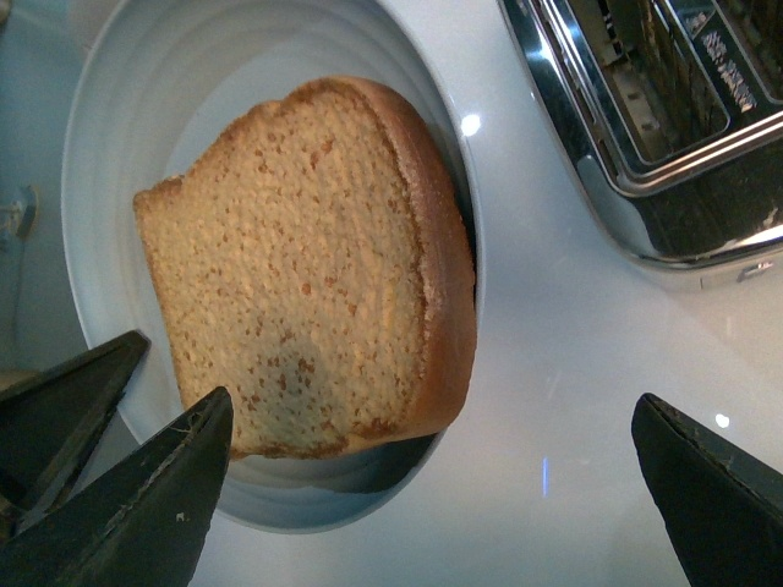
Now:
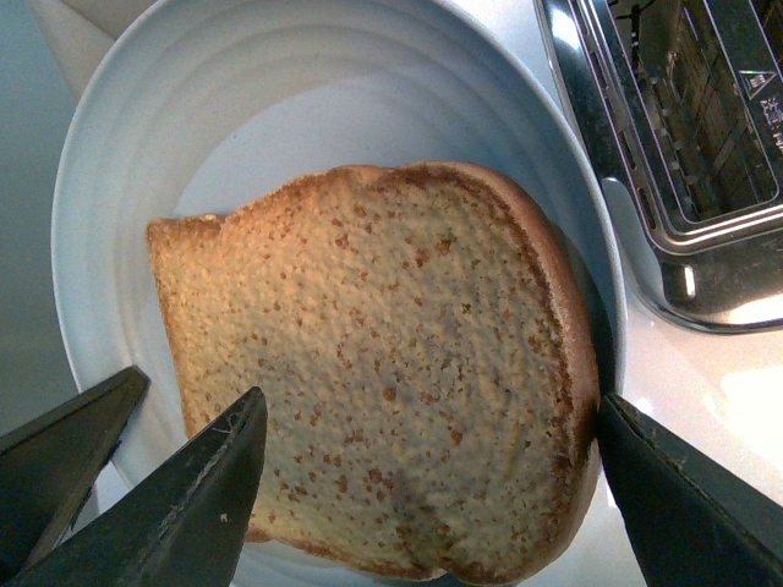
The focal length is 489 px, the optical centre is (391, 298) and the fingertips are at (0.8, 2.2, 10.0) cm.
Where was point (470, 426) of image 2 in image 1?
[359, 294]
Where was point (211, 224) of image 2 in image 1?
[175, 182]
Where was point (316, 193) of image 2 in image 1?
[242, 133]
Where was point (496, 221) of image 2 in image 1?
[357, 111]
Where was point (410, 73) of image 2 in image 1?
[318, 29]
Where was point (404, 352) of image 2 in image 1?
[311, 247]
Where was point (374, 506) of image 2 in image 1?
[305, 394]
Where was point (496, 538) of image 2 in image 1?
[386, 390]
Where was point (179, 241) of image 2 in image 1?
[155, 203]
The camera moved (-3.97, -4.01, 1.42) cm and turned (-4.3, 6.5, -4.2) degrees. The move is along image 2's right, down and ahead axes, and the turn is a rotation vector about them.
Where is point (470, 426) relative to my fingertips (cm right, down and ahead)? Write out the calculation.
Same point in image 1: (359, 294)
Lens distortion: small
Corrected for the turn = (359, 294) rotated by (4.3, -6.5, 4.2) degrees = (304, 252)
Shift in y = 252 - 426 = -174 px
Pixels from centre = 252 - 298 = -46 px
Depth = (focal length · move down - pixels from centre · move ahead) / shift = (489 · (-4.01) - (-46) · 1.42) / (-174) = (-1960.89 - (-65.32)) / (-174) = -1895.57 / (-174) = 10.9 cm
Right of the camera = (x - centre x) · depth / focal length = (470 - 391) · 10.9 / 489 = 1.8 cm
Down from the camera = (y - centre y) · depth / focal length = (426 - 298) · 10.9 / 489 = 2.9 cm
Offset = (right, down, depth) - fingertips = (1.8, 2.9, 10.9) - (0.8, 2.2, 10.0) = (1.0, 0.7, 0.9) cm
Between the fingers? yes
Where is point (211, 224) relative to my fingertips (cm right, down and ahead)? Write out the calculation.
Same point in image 1: (175, 182)
Lens distortion: small
Corrected for the turn = (175, 182) rotated by (4.3, -6.5, 4.2) degrees = (110, 115)
Shift in y = 115 - 224 = -109 px
Pixels from centre = 115 - 298 = -183 px
Depth = (focal length · move down - pixels from centre · move ahead) / shift = (489 · (-4.01) - (-183) · 1.42) / (-109) = (-1960.89 - (-259.86)) / (-109) = -1701.03 / (-109) = 15.6 cm
Right of the camera = (x - centre x) · depth / focal length = (211 - 391) · 15.6 / 489 = -5.7 cm
Down from the camera = (y - centre y) · depth / focal length = (224 - 298) · 15.6 / 489 = -2.4 cm
Offset = (right, down, depth) - fingertips = (-5.7, -2.4, 15.6) - (0.8, 2.2, 10.0) = (-6.5, -4.6, 5.6) cm
Between the fingers? no
